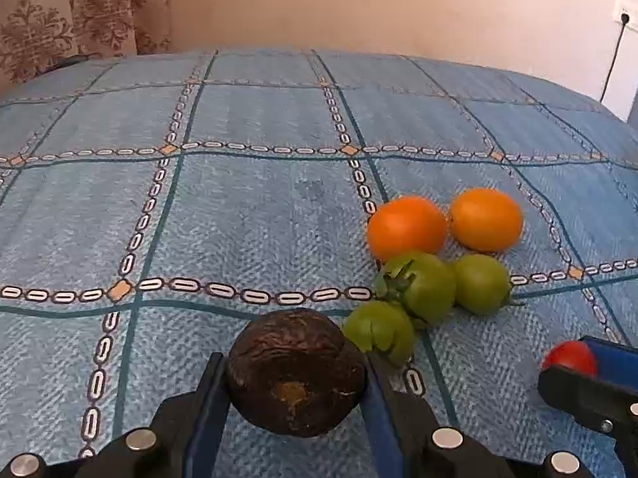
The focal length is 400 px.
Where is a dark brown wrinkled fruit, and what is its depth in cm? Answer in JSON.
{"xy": [294, 372], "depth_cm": 10.0}
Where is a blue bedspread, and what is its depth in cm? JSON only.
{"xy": [50, 234], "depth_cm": 19.6}
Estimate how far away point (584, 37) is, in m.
0.942
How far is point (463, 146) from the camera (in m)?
0.295
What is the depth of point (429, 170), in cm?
26.5
